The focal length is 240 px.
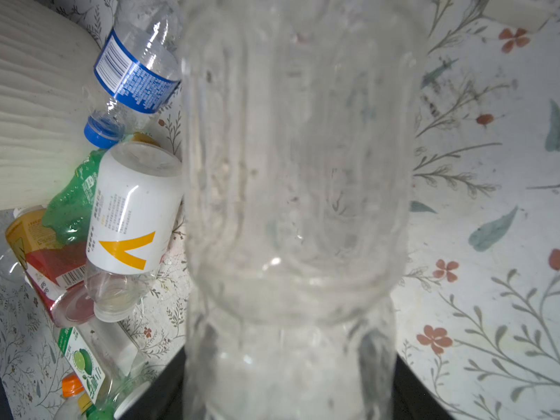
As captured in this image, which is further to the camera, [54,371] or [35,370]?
[35,370]

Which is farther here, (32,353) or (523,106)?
(32,353)

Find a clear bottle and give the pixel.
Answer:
(292, 163)

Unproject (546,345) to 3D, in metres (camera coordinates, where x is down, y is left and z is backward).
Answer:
(0.074, -0.156, -0.133)

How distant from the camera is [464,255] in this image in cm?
14.7

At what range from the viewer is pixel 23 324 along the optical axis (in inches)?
18.76

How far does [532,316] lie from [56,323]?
1.355ft

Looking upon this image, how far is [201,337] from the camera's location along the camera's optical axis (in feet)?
0.289

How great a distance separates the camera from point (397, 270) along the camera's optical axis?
0.546 ft

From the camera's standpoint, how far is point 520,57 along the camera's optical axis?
0.125 metres

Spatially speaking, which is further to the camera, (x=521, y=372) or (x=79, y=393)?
(x=79, y=393)

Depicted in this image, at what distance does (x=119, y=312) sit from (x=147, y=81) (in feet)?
0.746

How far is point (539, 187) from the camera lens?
0.127 m

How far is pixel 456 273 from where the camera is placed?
15.0cm

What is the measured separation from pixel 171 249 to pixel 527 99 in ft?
1.031

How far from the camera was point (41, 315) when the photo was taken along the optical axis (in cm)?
43.9

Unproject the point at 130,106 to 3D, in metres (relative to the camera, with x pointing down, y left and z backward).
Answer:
(-0.088, 0.134, -0.216)

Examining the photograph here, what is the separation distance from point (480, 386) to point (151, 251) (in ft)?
0.895
